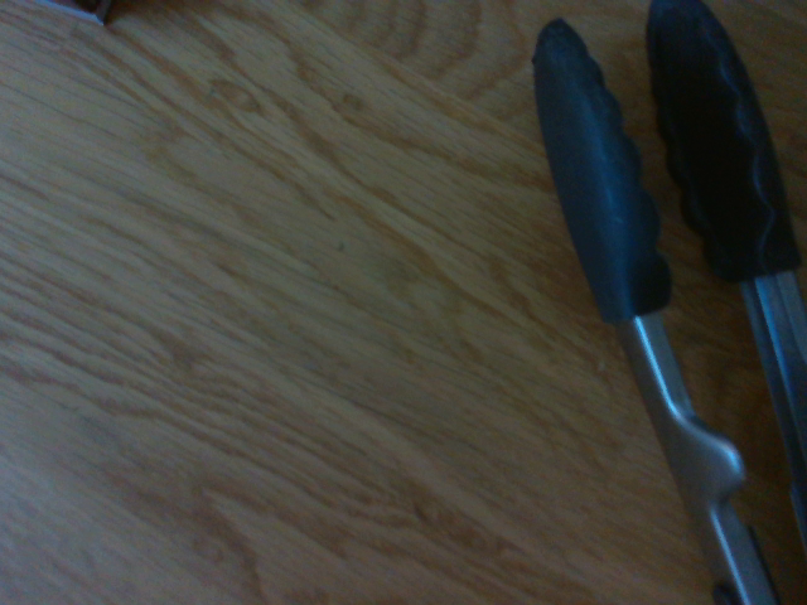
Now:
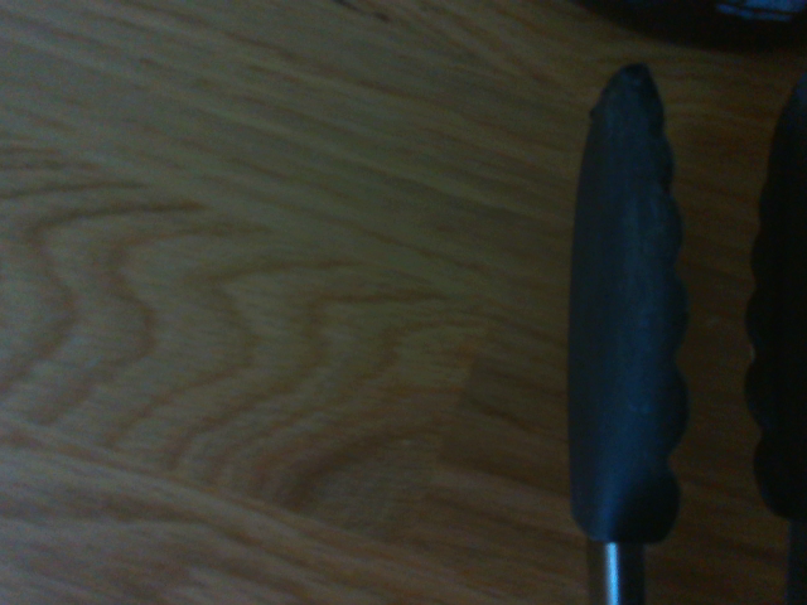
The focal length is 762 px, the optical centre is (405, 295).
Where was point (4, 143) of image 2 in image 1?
out of view
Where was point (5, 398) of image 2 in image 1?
[477, 103]
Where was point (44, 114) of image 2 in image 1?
out of view
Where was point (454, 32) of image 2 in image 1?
out of view
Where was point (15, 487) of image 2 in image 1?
[475, 160]
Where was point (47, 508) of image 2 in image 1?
[492, 177]
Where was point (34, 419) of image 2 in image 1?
[493, 119]
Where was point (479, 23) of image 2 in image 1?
out of view
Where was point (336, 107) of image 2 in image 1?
out of view
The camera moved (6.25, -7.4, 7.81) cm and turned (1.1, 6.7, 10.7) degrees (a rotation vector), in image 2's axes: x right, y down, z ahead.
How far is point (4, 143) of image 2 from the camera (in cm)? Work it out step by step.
Same point in image 1: out of view, so can't triangulate
Depth ~ 15.7 cm
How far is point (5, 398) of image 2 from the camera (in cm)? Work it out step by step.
Same point in image 1: (477, 103)
Lens distortion: small
Corrected for the turn = (477, 103) rotated by (-1.1, -6.7, -10.7) degrees = (353, 117)
Disparity in x = 353 - 5 = 348 px
Pixels from centre = 353 - 405 = -52 px
Depth = (focal length * move right - pixels from centre * move ahead) / disparity = (762 * 6.25 - (-52) * 7.81) / 348 = (4762.5 - (-406.12)) / 348 = 5168.62 / 348 = 14.9 cm
